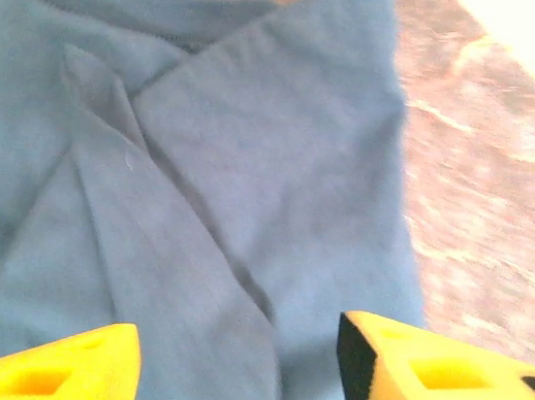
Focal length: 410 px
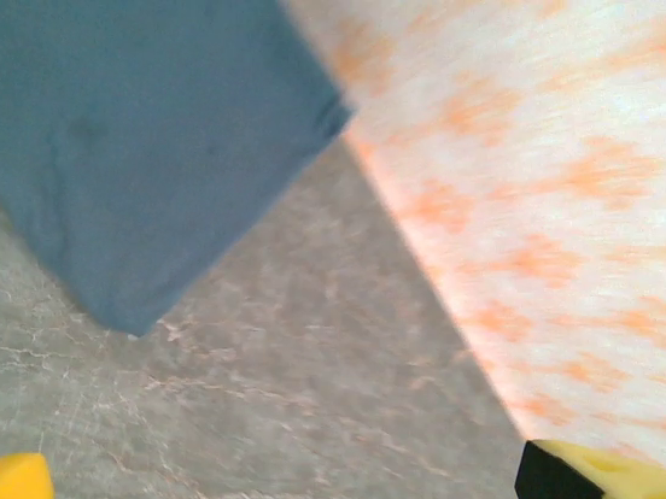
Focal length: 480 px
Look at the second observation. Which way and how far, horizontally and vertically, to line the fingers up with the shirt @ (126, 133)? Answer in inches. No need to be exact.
Before approaching the shirt @ (126, 133), the arm must first move 4 inches left and 1 inch up.

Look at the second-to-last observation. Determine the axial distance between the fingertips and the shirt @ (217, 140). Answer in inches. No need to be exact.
Counting only the direction the gripper points, the shirt @ (217, 140) is ahead of the jaw tips by 4 inches.

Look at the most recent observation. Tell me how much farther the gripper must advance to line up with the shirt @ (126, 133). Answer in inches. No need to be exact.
Measured along the approach axis, the fingertips are short of the shirt @ (126, 133) by 8 inches.

